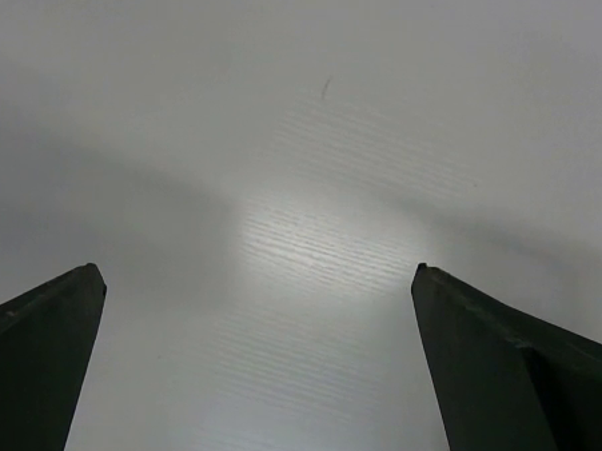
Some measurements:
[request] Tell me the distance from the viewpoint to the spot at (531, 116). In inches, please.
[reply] Its depth is about 14.5 inches.
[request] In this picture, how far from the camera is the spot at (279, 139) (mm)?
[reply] Estimated at 325 millimeters.
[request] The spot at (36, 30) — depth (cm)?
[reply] Its depth is about 28.7 centimeters.
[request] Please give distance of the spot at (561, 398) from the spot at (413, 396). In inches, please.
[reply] I'd say 11.8 inches.
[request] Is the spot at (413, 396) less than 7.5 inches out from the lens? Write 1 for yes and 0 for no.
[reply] 0
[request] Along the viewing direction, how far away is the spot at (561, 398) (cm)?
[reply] It's about 7.4 centimeters away.
